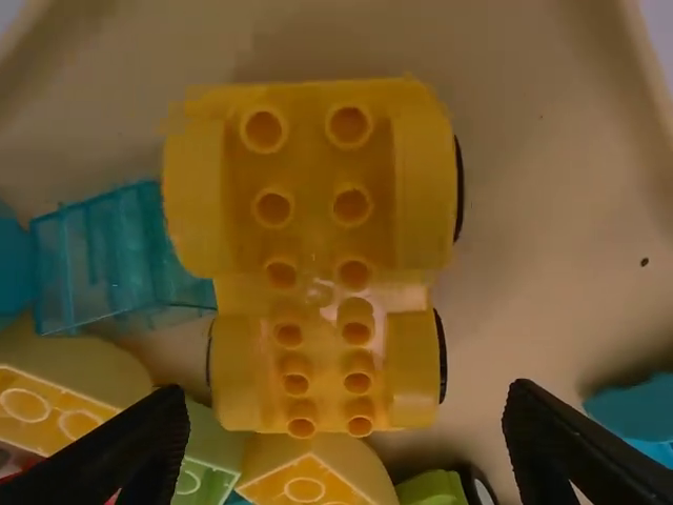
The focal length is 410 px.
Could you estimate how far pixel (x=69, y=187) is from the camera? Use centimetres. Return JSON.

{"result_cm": 10.9}

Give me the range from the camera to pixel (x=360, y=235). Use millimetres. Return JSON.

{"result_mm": 81}

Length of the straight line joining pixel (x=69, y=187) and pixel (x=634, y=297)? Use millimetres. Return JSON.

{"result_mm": 164}

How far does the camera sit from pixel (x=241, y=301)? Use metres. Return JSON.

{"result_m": 0.089}

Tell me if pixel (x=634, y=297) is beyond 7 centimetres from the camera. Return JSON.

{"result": true}

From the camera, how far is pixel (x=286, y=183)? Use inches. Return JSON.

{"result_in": 3.1}

